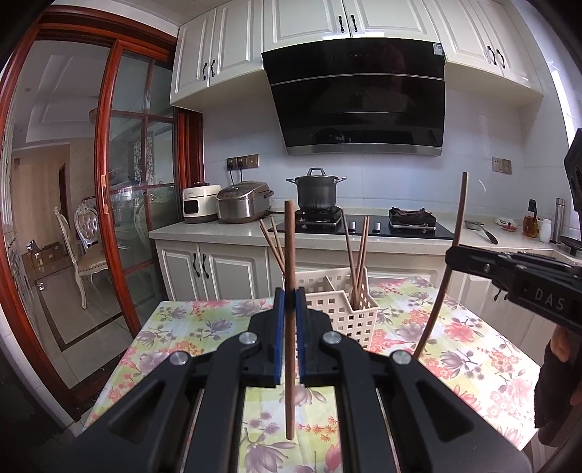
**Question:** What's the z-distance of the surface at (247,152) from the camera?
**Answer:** Roughly 1457 millimeters.

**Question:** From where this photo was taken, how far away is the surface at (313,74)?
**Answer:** Somewhere near 889 millimeters.

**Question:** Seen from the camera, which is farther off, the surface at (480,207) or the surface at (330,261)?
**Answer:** The more distant is the surface at (480,207).

